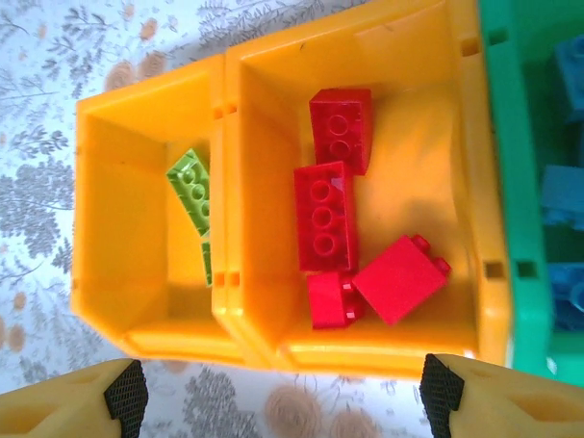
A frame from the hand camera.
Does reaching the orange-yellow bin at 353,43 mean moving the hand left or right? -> right
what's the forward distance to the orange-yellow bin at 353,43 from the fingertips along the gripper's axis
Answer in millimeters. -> 135 millimetres
